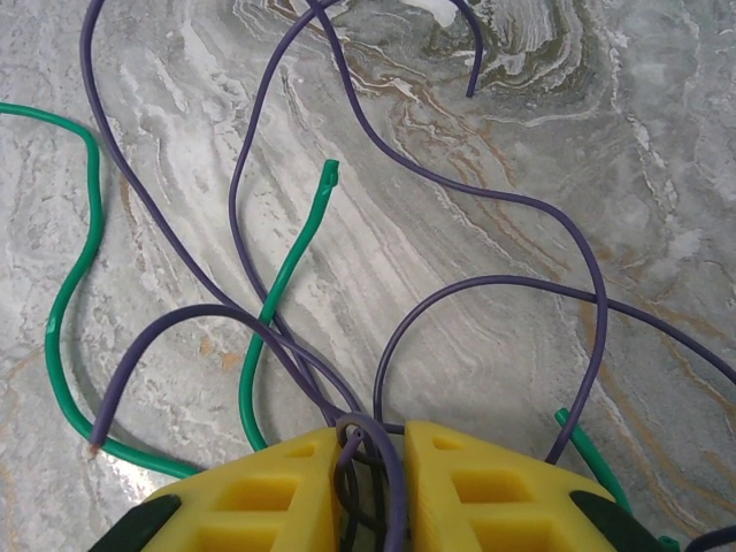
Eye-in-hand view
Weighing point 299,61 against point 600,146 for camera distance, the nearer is point 600,146.
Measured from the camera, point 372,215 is 12 centimetres away.
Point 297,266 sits 12 centimetres from the camera.
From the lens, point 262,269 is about 12 centimetres away.
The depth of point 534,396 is 10 centimetres.
